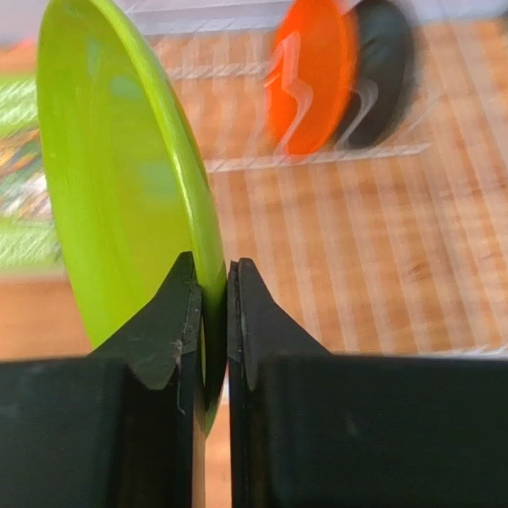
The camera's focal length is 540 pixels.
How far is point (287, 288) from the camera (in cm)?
47.8
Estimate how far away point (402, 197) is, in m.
0.52
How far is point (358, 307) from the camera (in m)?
0.47
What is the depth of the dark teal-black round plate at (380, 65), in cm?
44.9
